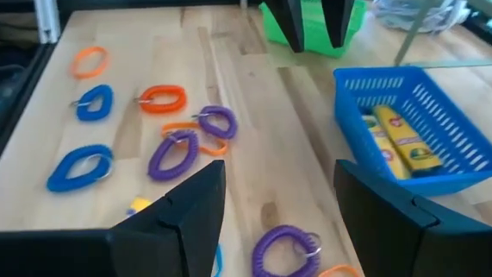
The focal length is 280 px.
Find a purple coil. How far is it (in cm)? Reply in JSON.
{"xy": [162, 174], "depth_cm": 26.5}
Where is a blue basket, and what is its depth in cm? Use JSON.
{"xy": [400, 86], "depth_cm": 34.6}
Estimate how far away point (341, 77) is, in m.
0.321
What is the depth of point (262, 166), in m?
0.289
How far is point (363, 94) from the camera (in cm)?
34.5
